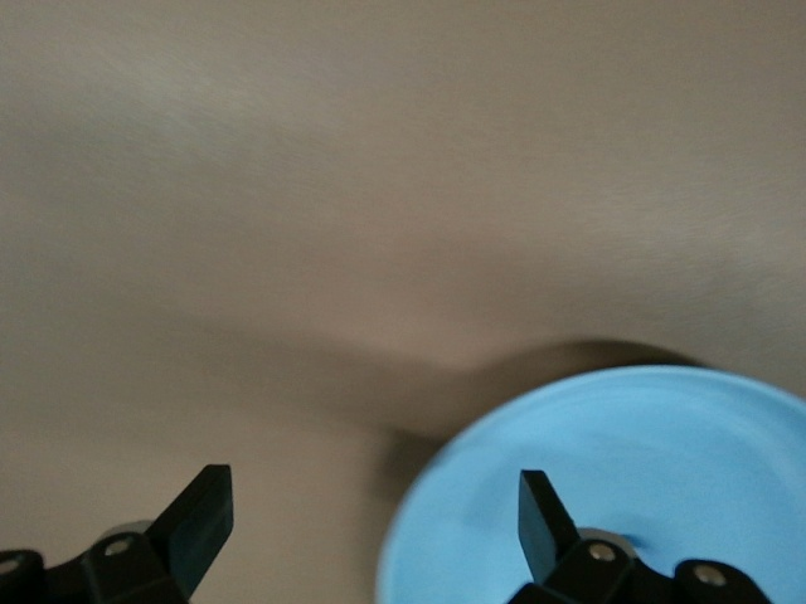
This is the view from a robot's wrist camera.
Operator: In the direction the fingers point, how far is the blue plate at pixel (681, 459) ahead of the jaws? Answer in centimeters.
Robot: 3.0 cm
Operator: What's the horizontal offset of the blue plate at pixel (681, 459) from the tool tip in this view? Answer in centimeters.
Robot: Right by 12.0 cm
